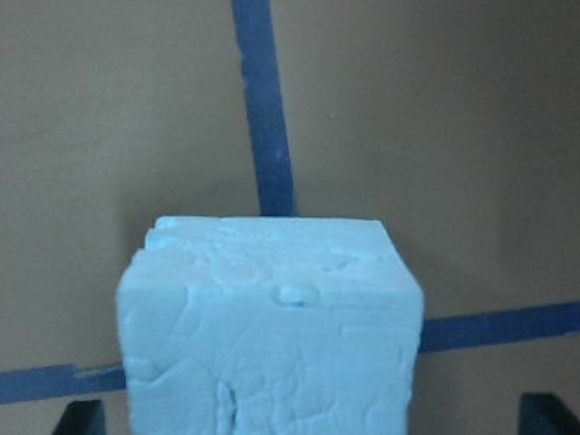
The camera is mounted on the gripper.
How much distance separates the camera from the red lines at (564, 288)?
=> The camera can't see the red lines from here.
